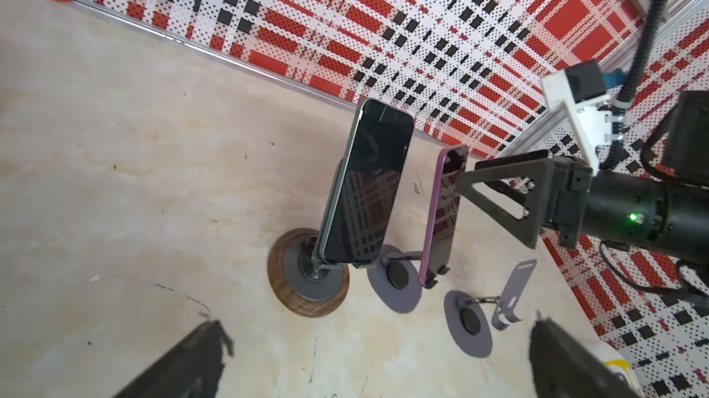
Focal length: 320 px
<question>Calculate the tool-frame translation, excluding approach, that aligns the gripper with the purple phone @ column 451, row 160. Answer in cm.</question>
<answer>right: 7.9 and down: 6.5</answer>
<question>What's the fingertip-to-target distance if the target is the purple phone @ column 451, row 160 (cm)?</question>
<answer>25.3</answer>
